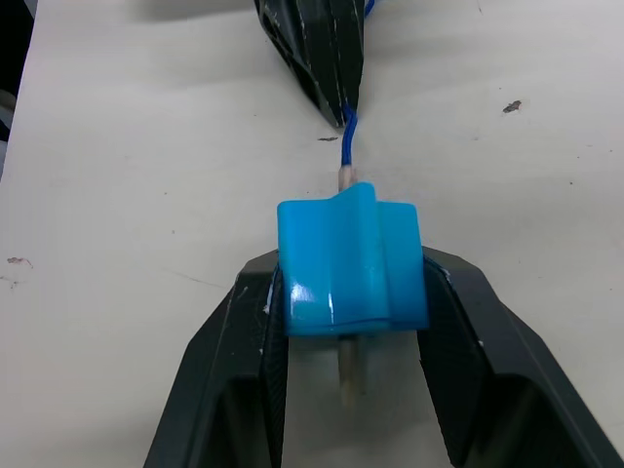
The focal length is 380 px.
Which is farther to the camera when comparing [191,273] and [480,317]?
[191,273]

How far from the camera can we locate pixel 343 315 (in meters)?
0.074

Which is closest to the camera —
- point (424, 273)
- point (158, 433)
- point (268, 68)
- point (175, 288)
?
point (158, 433)

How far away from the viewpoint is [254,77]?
132 mm

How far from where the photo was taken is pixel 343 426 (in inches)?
3.28

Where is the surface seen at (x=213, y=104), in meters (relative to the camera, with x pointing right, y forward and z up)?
(-0.033, 0.129, 0.043)

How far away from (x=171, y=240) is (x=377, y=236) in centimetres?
6.3

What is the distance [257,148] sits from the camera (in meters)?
0.121

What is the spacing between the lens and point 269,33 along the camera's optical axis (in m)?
0.118

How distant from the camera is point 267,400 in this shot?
6.1cm

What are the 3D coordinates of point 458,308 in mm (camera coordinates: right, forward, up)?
(26, 68, -14)

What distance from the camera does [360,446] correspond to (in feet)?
0.266

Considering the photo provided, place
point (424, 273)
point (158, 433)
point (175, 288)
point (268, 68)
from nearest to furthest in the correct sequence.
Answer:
1. point (158, 433)
2. point (424, 273)
3. point (175, 288)
4. point (268, 68)

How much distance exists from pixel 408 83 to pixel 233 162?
0.065 metres

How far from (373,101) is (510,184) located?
5.0 centimetres

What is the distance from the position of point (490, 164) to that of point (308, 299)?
0.077 metres

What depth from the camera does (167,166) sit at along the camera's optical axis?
4.69 inches

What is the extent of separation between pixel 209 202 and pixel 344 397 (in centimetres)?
6.6

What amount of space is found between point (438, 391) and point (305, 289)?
3.4 centimetres

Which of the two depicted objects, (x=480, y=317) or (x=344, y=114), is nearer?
(x=480, y=317)

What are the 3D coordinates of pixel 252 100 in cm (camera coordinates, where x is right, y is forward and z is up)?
(-2.0, 12.8, 4.4)

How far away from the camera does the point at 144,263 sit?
0.353ft
